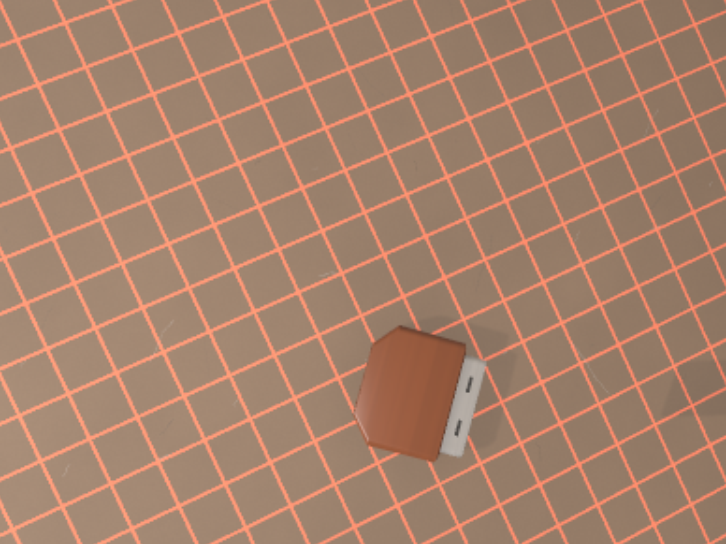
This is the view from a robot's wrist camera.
(1) Checking: how far is point (622, 346) from my camera right now, in cm? A rough figure will do.
Solution: 21
(2) what is distance between the plug located at (418, 395) and point (493, 331)
(in cm) A rough figure will do.
Solution: 3
(3) How far into the scene is the plug located at (418, 395), counting from the camera, in cm? A rough figure will do.
Solution: 20
(4) Point (493, 331) closer than 10 cm to the lens?
Solution: no
(5) From this vantage point, how far off is point (167, 159), in cm? A rough figure will do.
Solution: 21
(6) At what distance from the camera does point (277, 23) appear, in cm? A rough figure will do.
Solution: 22
(7) Guess how far point (193, 438) is from the lens. (in cm) A rough figure will do.
Solution: 20
